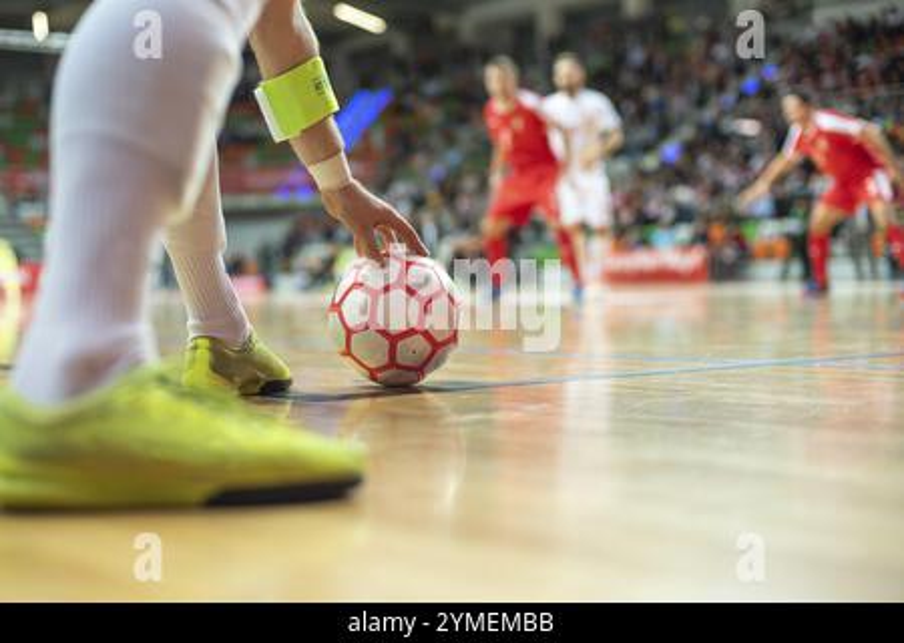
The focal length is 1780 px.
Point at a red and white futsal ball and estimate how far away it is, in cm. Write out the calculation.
Pixel: (394, 318)
Edges: (336, 346), (455, 288)
Apparent size = sqrt((455 - 336)^2 + (346 - 288)^2) = 132 px
True size: about 23.2 cm
Distance = focal length * true size / apparent size = 1780 * 23.2 / 132 = 312.8 cm
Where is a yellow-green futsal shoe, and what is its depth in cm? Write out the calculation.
Pixel: (236, 366)
Edges: (185, 360), (290, 374)
Apparent size = sqrt((290 - 185)^2 + (374 - 360)^2) = 106 px
True size: about 17.3 cm
Distance = focal length * true size / apparent size = 1780 * 17.3 / 106 = 290.5 cm
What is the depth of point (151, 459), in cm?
199.7
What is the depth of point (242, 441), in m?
2.009
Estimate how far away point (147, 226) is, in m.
2.038
